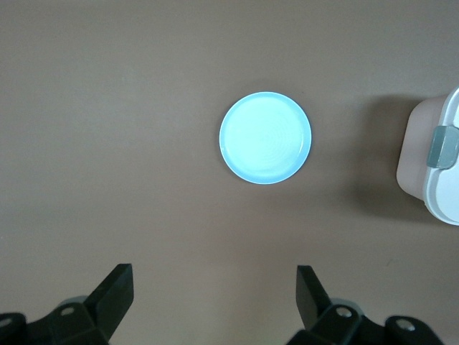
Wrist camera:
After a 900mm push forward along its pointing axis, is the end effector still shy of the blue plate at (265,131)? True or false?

False

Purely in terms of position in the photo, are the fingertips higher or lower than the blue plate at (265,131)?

Lower

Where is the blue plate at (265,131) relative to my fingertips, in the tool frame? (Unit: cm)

Right 8.0cm / up 11.7cm / forward 42.6cm

